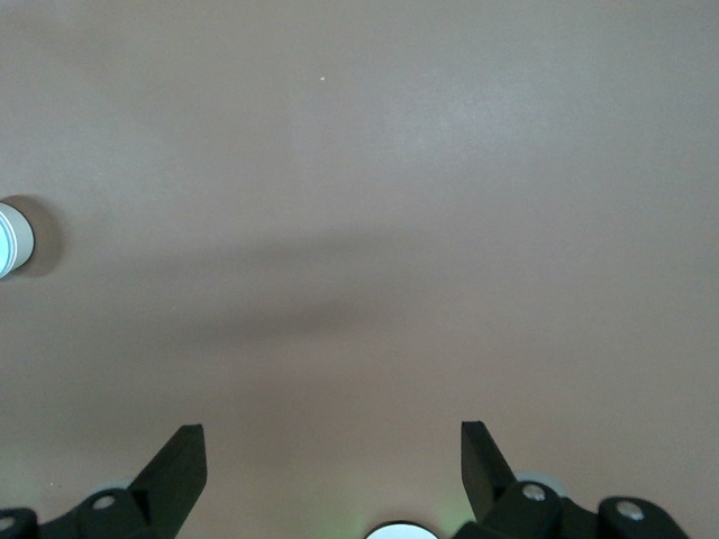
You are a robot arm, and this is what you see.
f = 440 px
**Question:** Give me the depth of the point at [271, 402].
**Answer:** 26.4 in.

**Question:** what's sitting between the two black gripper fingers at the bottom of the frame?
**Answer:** A bright white, rounded thing with a dark rim is between them, partly cut off by the bottom edge.

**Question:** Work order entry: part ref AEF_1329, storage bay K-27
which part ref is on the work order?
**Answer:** The part ref is AEF_1329.

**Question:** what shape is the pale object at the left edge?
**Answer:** It looks round, though the frame cuts part of it off.

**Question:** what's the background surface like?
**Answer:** plain, smooth, greyish-beige surface

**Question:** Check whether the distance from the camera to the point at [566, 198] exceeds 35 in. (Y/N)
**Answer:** N

